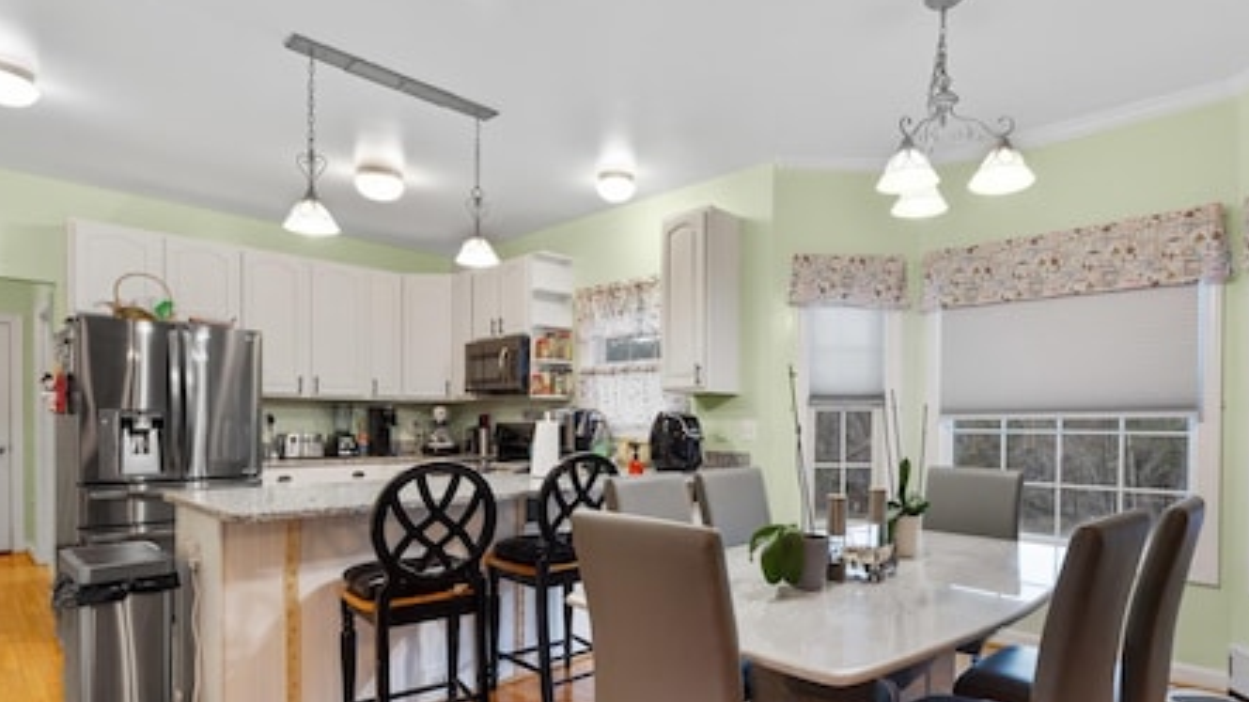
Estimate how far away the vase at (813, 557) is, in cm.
184.0
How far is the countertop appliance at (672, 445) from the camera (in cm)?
400.0
